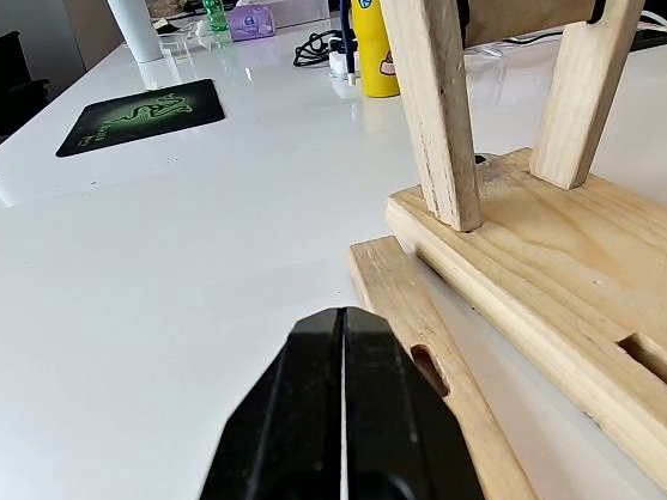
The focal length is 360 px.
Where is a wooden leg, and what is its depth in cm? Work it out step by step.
Location: (595, 49)
Edges: (556, 69), (615, 87)
Apparent span = √((615 − 556)² + (87 − 69)²) = 62 px
Real span ≈ 3.6 cm
Distance from the camera = focal length × real span ÷ apparent span = 360 × 3.6 ÷ 62 = 20.9 cm
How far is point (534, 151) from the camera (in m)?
0.26
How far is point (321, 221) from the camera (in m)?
0.30
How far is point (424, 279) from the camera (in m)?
0.23
